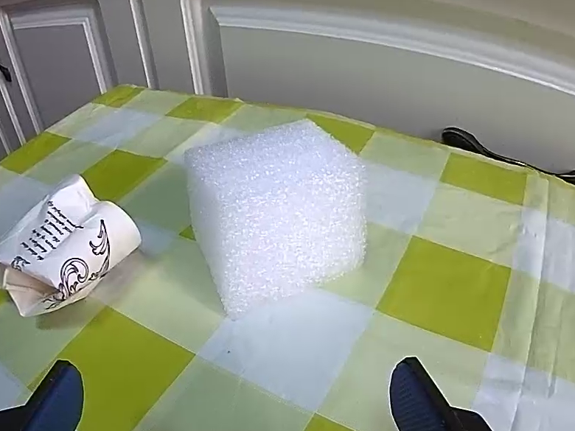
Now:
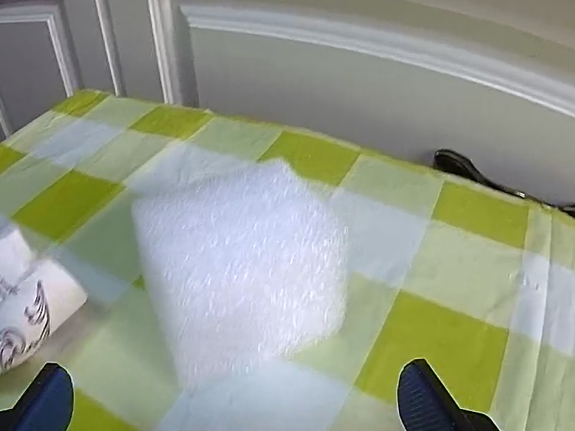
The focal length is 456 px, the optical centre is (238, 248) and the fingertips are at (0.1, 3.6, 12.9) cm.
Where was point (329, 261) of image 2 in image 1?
[351, 194]
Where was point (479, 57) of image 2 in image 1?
[476, 42]
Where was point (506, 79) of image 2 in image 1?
[500, 60]
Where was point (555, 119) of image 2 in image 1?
[545, 94]
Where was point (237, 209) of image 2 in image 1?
[274, 151]
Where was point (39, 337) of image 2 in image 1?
[100, 268]
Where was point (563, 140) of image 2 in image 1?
[556, 112]
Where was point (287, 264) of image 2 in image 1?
[317, 193]
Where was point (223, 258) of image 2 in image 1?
[265, 186]
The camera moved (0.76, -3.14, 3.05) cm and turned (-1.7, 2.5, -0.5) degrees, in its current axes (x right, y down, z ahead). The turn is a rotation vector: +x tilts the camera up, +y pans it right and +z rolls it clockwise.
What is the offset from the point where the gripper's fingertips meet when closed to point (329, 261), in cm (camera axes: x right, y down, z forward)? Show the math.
In image 1: (351, 194)
Lens distortion: small
Corrected for the turn = (351, 194) rotated by (1.7, -2.5, 0.5) degrees = (331, 182)
Parallax in y = 182 - 261 = -79 px
Pixels from centre = 182 - 248 = -66 px
Depth = (focal length * move down - pixels from centre * move ahead) / parallax = (456 * (-3.14) - (-66) * 3.05) / (-79) = (-1431.84 - (-201.3)) / (-79) = -1230.54 / (-79) = 15.6 cm
Right of the camera = (x - centre x) * depth / focal length = (329 - 238) * 15.6 / 456 = 3.1 cm
Down from the camera = (y - centre y) * depth / focal length = (261 - 248) * 15.6 / 456 = 0.4 cm
Offset = (right, down, depth) - fingertips = (3.1, 0.4, 15.6) - (0.1, 3.6, 12.9) = (3.0, -3.2, 2.7) cm
Would the fingertips close on that exact spot? no
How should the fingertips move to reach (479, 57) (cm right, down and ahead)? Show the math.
In image 1: (476, 42)
Lens distortion: too large to triangulate
Depth: about 22.3 cm
Right of the camera: about 14.2 cm
Down from the camera: about -11.2 cm
Offset = (right, down, depth) - fingertips = (14.2, -11.2, 22.3) - (0.1, 3.6, 12.9) = (14.1, -14.8, 9.4) cm
Would the fingertips close on that exact spot? no
